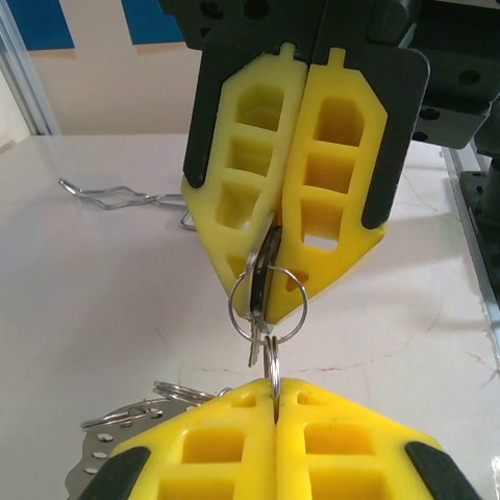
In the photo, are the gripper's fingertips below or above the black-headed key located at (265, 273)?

below

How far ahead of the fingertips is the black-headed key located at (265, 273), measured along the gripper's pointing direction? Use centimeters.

about 1.5cm

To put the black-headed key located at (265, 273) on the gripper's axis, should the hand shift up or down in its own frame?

up

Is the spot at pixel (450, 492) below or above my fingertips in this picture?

below

